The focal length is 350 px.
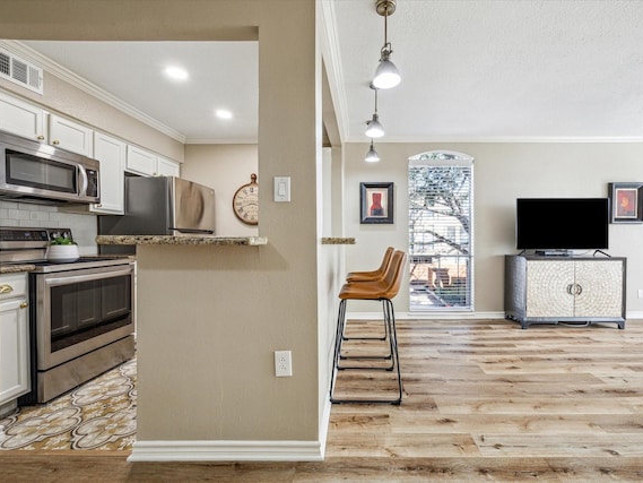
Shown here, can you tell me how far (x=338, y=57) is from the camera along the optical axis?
247 cm

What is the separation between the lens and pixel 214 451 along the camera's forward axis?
1658 mm

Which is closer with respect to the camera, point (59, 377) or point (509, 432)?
point (509, 432)

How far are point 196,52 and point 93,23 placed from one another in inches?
35.1

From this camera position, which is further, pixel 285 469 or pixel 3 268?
pixel 3 268

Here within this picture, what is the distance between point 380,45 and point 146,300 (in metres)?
2.14

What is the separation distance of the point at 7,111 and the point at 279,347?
7.89 feet

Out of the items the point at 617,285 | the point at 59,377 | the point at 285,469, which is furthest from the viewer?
the point at 617,285

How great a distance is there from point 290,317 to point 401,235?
3.12 metres

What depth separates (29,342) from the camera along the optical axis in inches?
84.7

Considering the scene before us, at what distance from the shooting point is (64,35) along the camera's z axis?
172 centimetres

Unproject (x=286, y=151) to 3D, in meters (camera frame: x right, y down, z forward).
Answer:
(-0.16, -0.43, 1.63)

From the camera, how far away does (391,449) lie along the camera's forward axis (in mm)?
1744

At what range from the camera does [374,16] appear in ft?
6.66

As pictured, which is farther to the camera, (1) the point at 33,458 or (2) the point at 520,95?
(2) the point at 520,95

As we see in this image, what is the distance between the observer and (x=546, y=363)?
2.91 meters

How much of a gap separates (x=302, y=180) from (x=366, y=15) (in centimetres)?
116

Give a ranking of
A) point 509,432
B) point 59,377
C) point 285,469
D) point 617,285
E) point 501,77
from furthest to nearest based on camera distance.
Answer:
point 617,285
point 501,77
point 59,377
point 509,432
point 285,469

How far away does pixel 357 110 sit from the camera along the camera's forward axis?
11.6 feet

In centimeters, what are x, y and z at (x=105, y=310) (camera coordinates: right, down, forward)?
(-168, 53, 270)

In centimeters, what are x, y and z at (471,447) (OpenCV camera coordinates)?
(76, 105, 176)

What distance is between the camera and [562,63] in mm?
2599

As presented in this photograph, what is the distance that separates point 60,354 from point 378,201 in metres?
3.53
